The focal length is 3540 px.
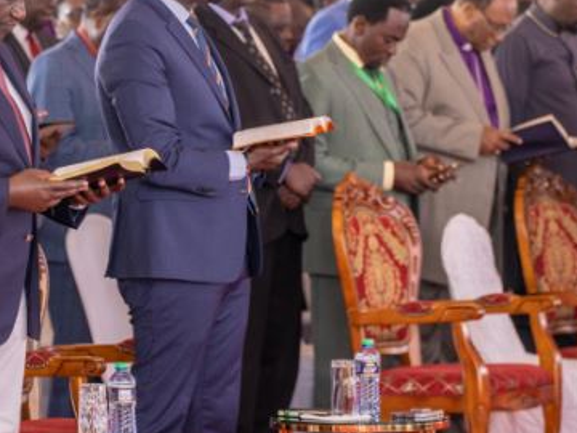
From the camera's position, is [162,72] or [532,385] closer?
[162,72]

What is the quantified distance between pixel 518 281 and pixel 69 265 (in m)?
2.90

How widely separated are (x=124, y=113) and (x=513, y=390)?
2964 mm

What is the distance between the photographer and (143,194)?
9588mm

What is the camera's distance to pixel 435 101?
13.5m

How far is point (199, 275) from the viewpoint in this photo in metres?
9.51

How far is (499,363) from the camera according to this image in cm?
1301

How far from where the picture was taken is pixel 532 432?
12.8 m

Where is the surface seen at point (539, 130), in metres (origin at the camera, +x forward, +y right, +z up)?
(13.17, 0.93, 0.32)

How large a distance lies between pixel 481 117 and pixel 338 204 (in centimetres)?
152

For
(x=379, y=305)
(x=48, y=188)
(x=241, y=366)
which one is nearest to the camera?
(x=48, y=188)

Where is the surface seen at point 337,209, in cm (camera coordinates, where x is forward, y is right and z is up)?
(1217, 17, 2)

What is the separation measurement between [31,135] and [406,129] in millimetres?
4252

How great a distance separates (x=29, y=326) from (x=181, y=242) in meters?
0.83

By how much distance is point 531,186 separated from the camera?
13.6 meters

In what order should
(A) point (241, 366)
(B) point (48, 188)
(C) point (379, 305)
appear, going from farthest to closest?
(C) point (379, 305) > (A) point (241, 366) > (B) point (48, 188)

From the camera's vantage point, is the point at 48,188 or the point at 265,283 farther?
the point at 265,283

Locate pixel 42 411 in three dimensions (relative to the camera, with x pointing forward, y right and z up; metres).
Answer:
(12.94, -0.90, -0.71)

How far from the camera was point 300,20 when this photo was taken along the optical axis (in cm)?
1760

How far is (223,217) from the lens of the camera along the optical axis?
9631mm

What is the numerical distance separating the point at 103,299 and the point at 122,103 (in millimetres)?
1270

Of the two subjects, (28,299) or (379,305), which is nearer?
(28,299)

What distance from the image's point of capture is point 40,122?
414 inches
